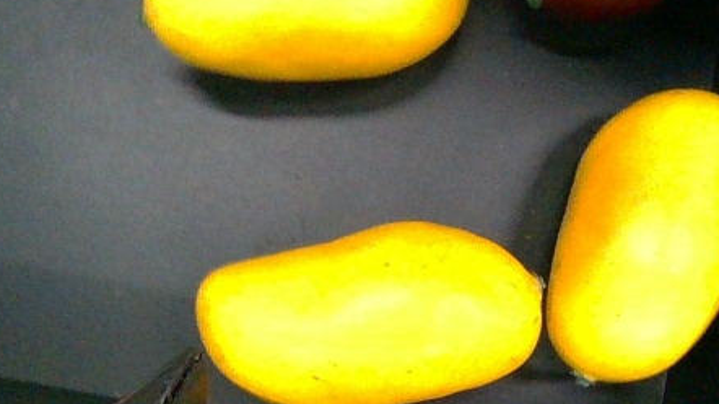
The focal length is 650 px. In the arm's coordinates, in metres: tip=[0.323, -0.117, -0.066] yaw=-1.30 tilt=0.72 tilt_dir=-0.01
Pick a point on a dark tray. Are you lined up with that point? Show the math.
Dark tray: pixel (46, 189)
Spot straight below the gripper: (362, 354)
Error right in the image ≈ -0.114 m
Error up in the image ≈ 0.058 m
Image right, in the arm's axes = (cos(yaw), sin(yaw)) = (cos(-1.30), sin(-1.30)) = (0.267, -0.964)
Image up, in the arm's axes = (-sin(yaw), cos(yaw)) = (0.964, 0.267)
Move = error right × image right + error up × image up = -0.114 × (0.267, -0.964) + 0.058 × (0.964, 0.267) = (0.025, 0.125) m
Goal = tip + move = (0.323, -0.117) + (0.025, 0.125) = (0.348, 0.008) m
Distance to move = √(0.025² + 0.125²) = 0.127 m
Lined up (within 0.02 m)? 0.127 ≥ 0.02, so no
